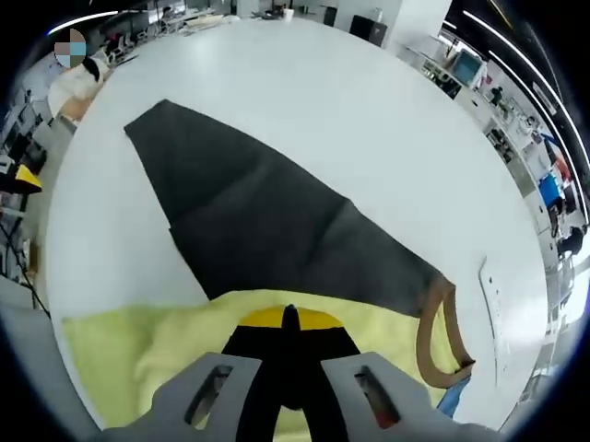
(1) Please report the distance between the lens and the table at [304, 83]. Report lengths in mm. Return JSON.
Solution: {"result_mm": 269}
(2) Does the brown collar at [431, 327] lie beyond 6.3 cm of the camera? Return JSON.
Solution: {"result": true}
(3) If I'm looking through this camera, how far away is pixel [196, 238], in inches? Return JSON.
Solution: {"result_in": 5.8}
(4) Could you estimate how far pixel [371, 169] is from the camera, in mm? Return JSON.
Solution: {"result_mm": 201}
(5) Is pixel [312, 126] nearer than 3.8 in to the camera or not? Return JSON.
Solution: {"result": false}
